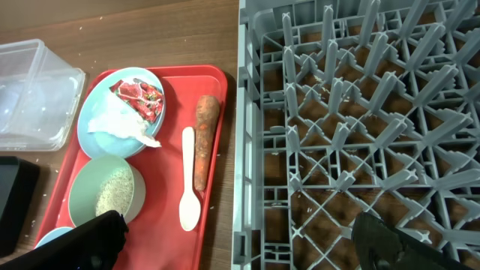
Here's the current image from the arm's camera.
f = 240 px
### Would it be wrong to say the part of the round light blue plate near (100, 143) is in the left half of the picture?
no

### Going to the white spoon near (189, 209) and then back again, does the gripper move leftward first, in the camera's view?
yes

